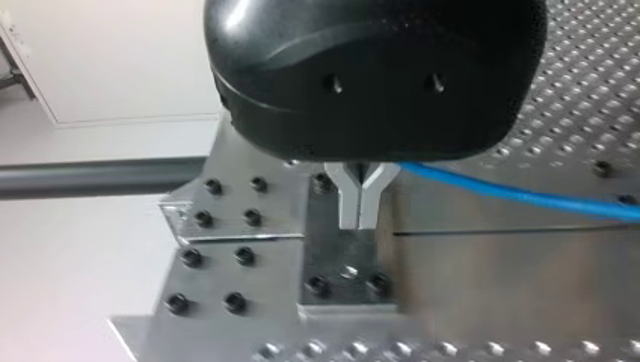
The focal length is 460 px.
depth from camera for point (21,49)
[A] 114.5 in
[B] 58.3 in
B
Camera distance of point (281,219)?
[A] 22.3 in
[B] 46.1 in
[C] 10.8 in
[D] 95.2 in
C
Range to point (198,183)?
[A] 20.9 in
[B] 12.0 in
B
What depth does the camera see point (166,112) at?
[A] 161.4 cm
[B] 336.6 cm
A
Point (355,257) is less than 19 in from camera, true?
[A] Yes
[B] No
A
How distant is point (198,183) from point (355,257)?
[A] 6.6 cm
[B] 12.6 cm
B
